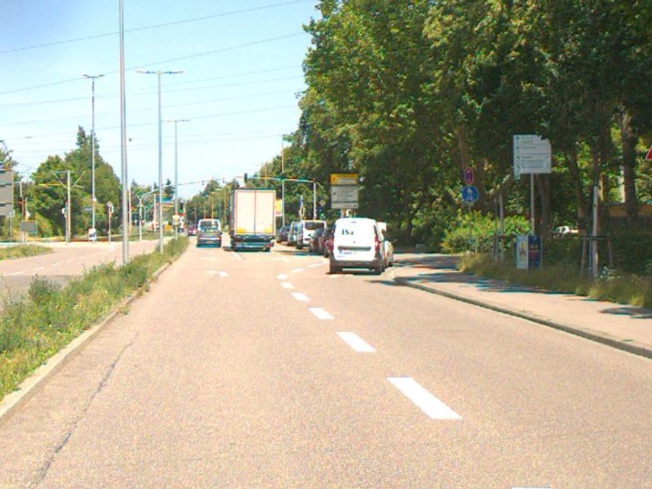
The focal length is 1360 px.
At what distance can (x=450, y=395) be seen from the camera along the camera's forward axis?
12.9 m

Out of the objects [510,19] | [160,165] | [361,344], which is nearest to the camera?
[361,344]

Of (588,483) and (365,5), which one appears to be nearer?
(588,483)

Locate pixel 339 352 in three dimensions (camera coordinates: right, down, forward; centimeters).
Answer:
(15, 128, 1697)

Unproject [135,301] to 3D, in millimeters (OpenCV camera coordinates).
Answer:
(-3917, 1118, 27933)

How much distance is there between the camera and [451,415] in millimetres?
11506

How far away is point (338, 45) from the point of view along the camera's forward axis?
231 ft

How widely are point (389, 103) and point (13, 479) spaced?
68390mm

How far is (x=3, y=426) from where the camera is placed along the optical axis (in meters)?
10.1

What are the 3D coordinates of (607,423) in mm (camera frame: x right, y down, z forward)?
(2300, 1393, 11371)

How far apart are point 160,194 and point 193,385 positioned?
54.3 meters

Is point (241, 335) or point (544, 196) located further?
point (544, 196)

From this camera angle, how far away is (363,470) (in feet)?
29.3

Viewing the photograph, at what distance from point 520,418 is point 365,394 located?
6.12ft

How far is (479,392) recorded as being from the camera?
522 inches

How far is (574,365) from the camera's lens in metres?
16.0

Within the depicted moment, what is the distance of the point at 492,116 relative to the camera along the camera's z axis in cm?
4124

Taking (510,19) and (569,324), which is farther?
(510,19)

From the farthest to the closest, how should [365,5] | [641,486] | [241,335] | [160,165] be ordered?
[365,5], [160,165], [241,335], [641,486]

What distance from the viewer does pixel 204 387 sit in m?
13.2

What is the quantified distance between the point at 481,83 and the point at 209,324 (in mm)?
21607

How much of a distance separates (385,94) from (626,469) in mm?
63550

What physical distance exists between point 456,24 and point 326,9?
43.6 ft
